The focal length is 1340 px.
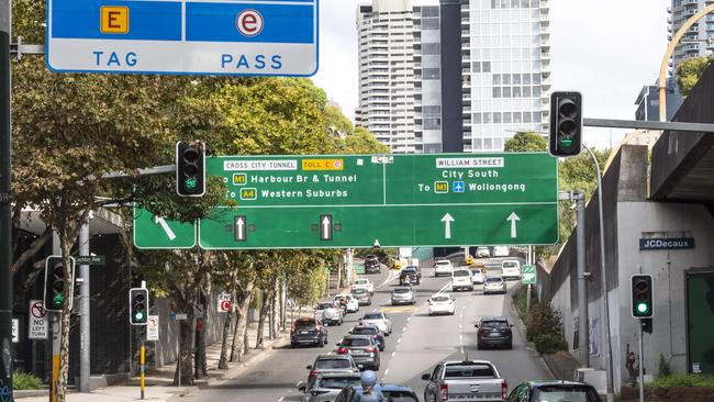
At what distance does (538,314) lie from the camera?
6419cm

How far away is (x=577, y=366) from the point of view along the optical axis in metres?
50.2

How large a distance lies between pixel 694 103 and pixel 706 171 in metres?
4.86

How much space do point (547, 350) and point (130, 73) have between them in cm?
4359

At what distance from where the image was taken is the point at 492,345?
63.3 m

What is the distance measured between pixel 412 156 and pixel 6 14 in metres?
31.9

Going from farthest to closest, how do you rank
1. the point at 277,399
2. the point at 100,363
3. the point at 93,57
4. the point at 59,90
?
the point at 100,363
the point at 277,399
the point at 59,90
the point at 93,57

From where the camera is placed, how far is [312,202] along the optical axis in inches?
1741

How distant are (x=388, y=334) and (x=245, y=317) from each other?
1407 cm

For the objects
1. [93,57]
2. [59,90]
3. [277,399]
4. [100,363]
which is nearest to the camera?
[93,57]

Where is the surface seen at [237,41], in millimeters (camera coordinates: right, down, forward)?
(-1554, -2084, 17469)

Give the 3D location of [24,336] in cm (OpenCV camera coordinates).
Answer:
(-1209, 494, 4875)

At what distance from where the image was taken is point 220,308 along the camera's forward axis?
55.4 m

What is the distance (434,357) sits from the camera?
195 feet

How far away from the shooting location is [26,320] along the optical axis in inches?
1898

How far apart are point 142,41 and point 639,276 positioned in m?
16.1

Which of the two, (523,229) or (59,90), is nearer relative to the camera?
(59,90)

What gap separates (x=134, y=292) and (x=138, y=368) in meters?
14.9

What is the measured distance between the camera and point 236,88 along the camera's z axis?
54062 mm

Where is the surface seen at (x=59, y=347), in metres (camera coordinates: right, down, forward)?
(-6.22, 3.07, 28.03)

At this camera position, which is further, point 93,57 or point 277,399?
point 277,399

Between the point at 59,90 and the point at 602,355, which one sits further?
the point at 602,355

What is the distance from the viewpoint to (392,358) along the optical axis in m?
60.1
